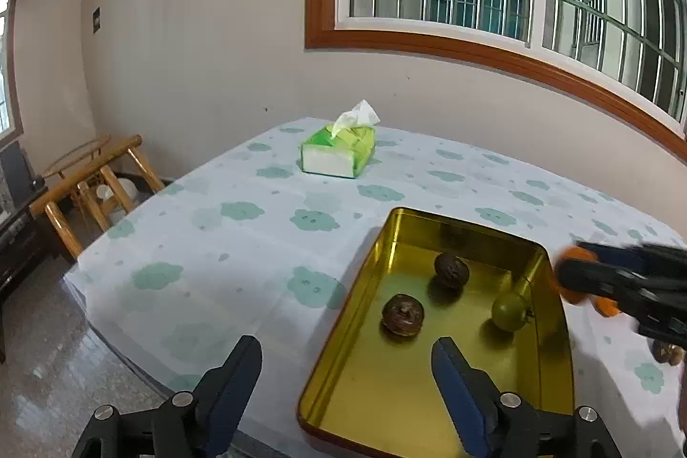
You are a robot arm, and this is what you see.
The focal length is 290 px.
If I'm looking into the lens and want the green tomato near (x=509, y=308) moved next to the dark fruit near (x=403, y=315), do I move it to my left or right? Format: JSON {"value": "right"}
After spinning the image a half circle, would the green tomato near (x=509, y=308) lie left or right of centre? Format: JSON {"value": "left"}
